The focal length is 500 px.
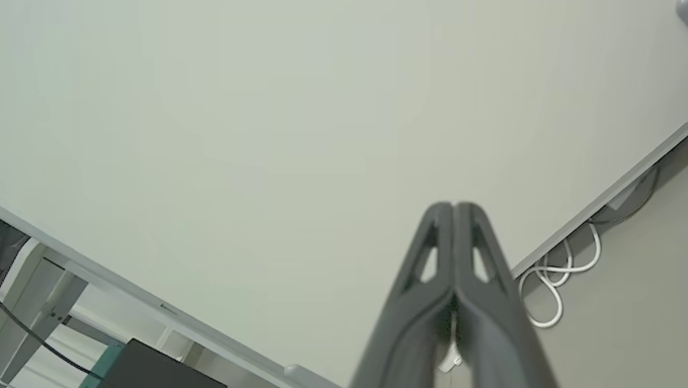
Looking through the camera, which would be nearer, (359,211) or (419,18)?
(419,18)

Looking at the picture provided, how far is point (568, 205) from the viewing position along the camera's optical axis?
0.770 metres

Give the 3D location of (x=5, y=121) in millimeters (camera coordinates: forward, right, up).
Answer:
(849, -496, 109)

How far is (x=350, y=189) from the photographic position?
819mm

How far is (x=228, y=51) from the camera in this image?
28.95 inches

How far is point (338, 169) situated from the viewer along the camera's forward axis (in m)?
0.804

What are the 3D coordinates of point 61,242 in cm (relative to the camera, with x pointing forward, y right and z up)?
(96.0, -47.3, -8.3)

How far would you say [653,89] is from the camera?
653 millimetres

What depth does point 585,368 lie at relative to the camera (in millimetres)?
676

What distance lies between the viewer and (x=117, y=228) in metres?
0.927

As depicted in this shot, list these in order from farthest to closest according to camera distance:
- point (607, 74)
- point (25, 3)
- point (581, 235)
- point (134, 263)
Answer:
point (134, 263) > point (581, 235) > point (25, 3) > point (607, 74)

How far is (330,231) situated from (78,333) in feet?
5.072

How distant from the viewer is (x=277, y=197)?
0.845 meters

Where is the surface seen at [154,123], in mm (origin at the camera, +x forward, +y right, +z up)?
(812, -275, 105)

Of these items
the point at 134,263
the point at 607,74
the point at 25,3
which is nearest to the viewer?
the point at 607,74

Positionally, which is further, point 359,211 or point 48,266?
point 48,266

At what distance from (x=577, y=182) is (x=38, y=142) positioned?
0.838 m

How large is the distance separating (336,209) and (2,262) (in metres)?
0.684

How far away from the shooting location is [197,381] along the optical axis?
2.309 m

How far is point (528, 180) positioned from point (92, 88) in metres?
0.660

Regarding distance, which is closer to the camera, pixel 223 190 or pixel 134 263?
pixel 223 190

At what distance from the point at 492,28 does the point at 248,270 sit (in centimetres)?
58.6

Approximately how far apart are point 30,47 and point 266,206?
1.260 ft
